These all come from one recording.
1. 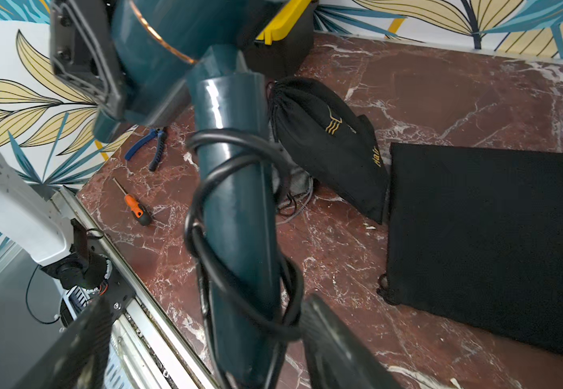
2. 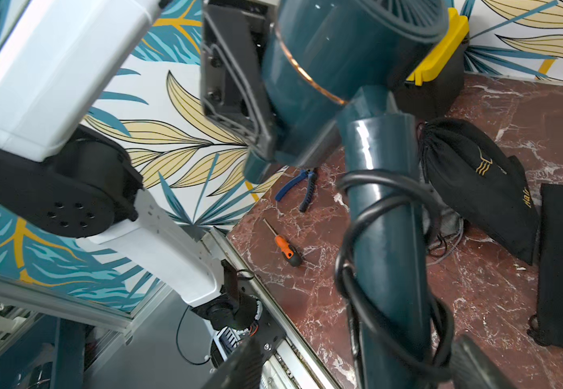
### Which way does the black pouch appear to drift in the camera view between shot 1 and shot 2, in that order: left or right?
Right.

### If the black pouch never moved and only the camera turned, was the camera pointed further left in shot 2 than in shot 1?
Yes.

